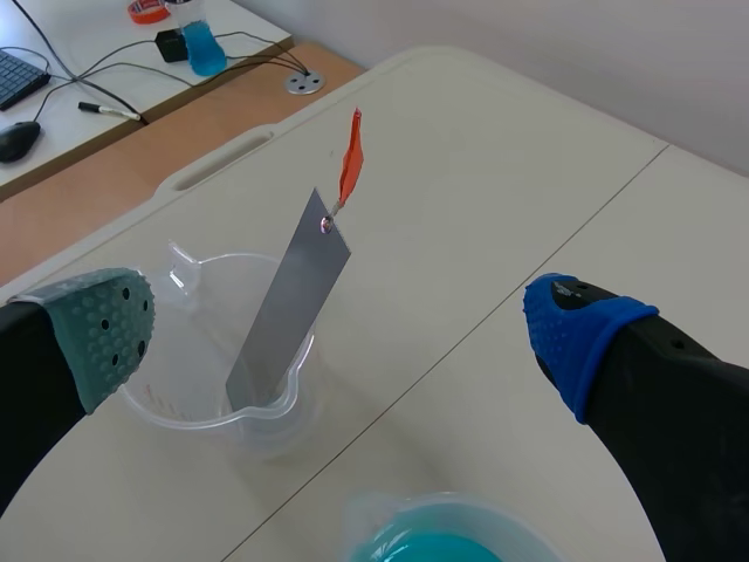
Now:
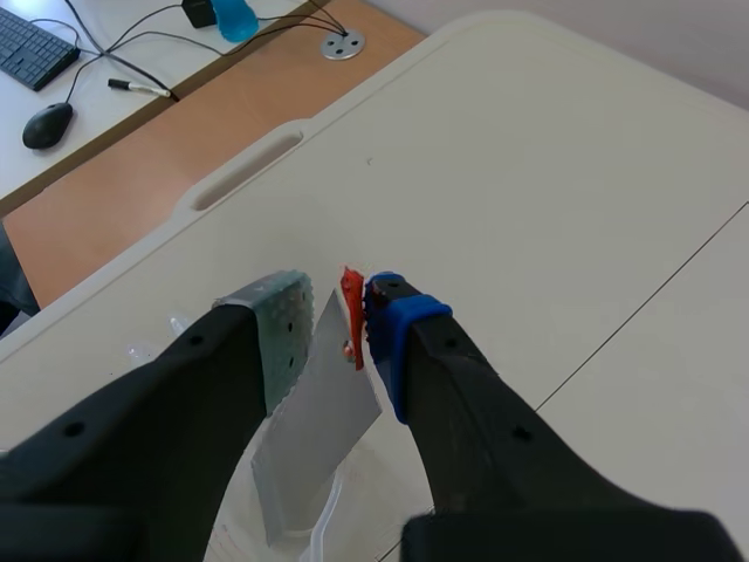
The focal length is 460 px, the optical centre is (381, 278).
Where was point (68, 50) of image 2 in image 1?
[38, 75]
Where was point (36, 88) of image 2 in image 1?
[3, 107]
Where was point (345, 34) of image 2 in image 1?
[307, 74]
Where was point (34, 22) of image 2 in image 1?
[3, 49]
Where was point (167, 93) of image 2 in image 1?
[137, 116]
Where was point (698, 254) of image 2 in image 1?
[592, 221]
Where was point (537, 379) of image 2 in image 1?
[469, 313]
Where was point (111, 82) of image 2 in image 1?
[82, 105]
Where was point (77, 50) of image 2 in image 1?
[48, 76]
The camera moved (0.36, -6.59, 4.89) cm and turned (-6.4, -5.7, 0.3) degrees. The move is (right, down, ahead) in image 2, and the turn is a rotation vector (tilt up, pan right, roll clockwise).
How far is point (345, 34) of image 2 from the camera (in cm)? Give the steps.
Same point in image 1: (307, 74)
Lens distortion: small
Corrected for the turn = (307, 74) rotated by (6.4, 5.7, -0.3) degrees = (349, 12)
Disparity in y = 12 - 34 = -22 px
Pixels from centre = 12 - 278 = -266 px
Depth = (focal length * move down - pixels from centre * move ahead) / disparity = (460 * (-6.59) - (-266) * 4.89) / (-22) = (-3031.4 - (-1300.74)) / (-22) = -1730.66 / (-22) = 78.7 cm
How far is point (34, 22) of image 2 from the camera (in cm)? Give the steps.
Same point in image 1: (3, 49)
Lens distortion: small
Corrected for the turn = (3, 49) rotated by (6.4, 5.7, -0.3) degrees = (53, 3)
Disparity in x = 53 - 34 = 19 px
Pixels from centre = 53 - 381 = -328 px
Depth = (focal length * move right - pixels from centre * move ahead) / disparity = (460 * 0.36 - (-328) * 4.89) / 19 = (165.6 - (-1603.92)) / 19 = 1769.52 / 19 = 93.1 cm
